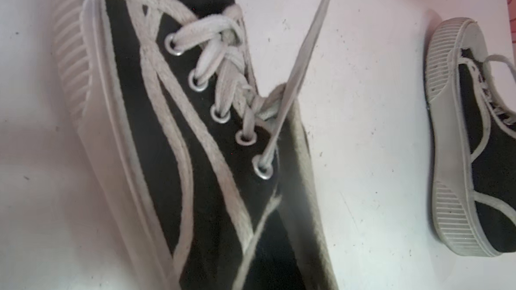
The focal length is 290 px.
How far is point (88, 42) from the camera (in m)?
0.10
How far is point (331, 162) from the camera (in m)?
0.24
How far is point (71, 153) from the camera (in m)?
0.14
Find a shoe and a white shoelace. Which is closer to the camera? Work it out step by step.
Shoe: at (487, 139), depth ≈ 28.0 cm
White shoelace: at (223, 57), depth ≈ 11.0 cm
Compare the depths: 11.0 < 28.0
Closer: white shoelace
